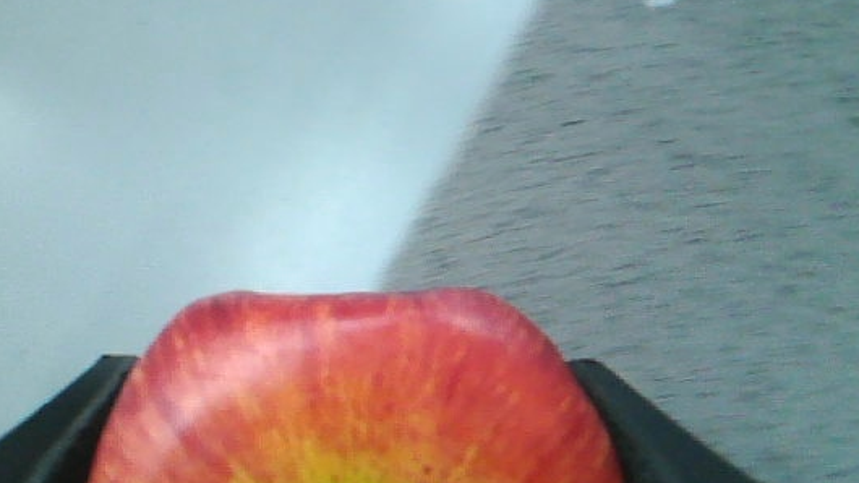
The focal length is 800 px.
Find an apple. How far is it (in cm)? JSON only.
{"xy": [358, 461], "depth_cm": 8.7}
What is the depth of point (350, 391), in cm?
8.8
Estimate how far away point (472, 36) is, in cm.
119.5
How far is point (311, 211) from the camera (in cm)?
118.5
